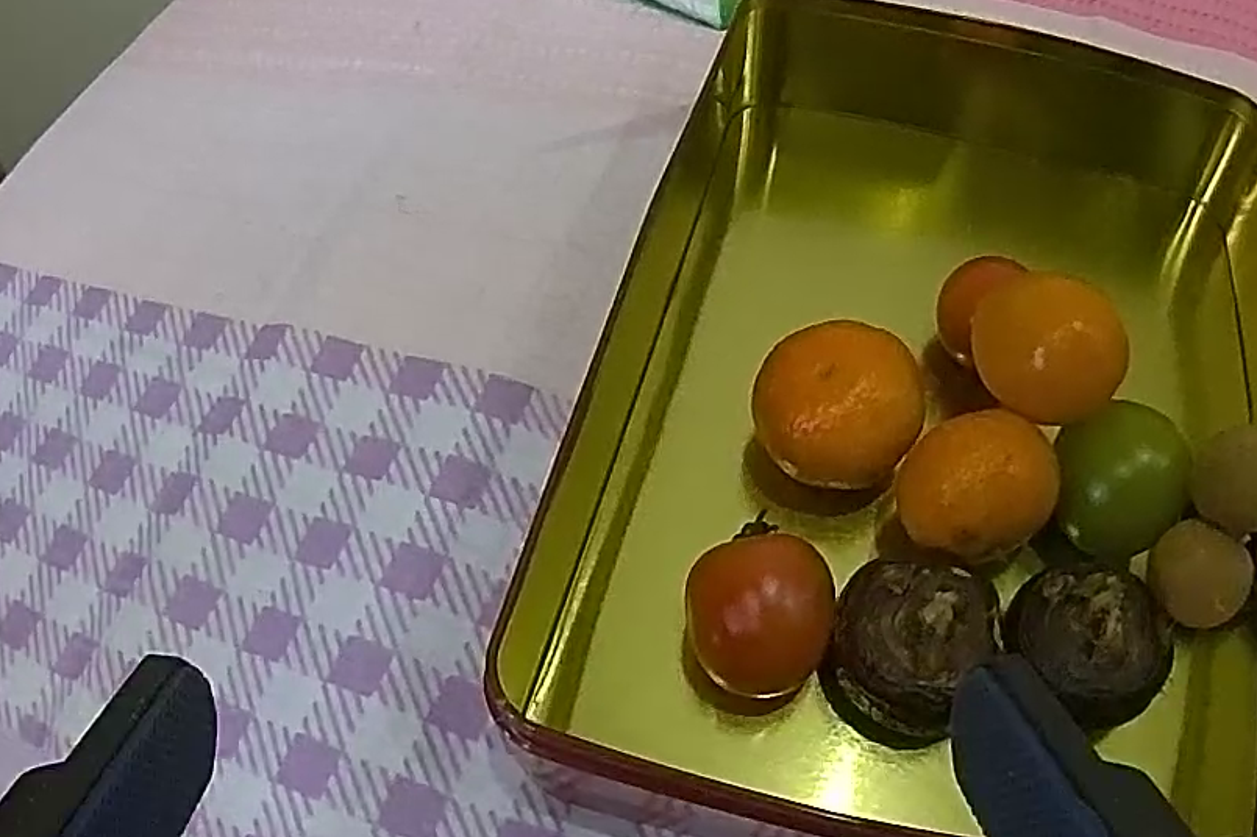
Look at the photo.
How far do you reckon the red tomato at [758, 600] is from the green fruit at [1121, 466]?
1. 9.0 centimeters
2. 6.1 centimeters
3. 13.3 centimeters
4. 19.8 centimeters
1
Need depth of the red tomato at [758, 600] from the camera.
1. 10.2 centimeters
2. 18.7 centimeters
2
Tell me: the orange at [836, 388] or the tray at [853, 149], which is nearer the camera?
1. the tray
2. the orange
2
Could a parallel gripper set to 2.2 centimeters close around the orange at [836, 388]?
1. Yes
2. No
2
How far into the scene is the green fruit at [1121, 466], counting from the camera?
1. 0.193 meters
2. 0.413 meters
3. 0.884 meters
1
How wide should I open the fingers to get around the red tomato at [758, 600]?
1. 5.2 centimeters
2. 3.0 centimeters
2
